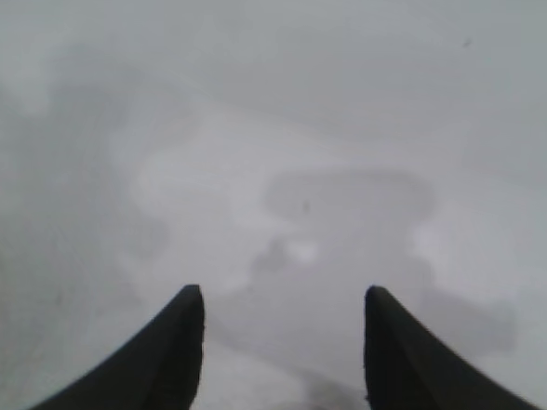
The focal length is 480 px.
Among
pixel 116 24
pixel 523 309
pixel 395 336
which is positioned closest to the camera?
pixel 395 336

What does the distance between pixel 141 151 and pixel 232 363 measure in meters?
0.14

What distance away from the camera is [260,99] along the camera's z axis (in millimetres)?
290

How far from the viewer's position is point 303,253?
10.85 inches

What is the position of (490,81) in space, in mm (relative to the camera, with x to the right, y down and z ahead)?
(123, -70, 268)

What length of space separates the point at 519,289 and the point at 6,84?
0.34m

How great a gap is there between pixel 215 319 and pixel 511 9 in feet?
0.81

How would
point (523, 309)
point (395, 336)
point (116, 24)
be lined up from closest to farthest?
point (395, 336) → point (523, 309) → point (116, 24)

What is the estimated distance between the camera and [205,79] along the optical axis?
29.8 cm

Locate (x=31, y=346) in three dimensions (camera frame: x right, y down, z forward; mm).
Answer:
(-146, 86, 297)

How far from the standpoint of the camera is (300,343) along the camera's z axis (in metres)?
0.27

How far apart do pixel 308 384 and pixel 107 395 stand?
8.26 inches

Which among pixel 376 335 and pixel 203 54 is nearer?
pixel 376 335

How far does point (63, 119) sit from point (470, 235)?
258mm

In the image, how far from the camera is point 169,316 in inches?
4.01

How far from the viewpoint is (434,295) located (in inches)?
10.27

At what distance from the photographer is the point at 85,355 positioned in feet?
0.95

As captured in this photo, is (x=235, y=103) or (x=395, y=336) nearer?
(x=395, y=336)

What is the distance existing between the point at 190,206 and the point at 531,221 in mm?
193

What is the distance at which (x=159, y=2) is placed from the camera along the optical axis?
0.31m

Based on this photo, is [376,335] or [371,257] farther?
[371,257]

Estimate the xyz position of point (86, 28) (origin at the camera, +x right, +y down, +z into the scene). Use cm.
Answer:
(-12.2, -11.6, 31.6)

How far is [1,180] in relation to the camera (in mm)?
313
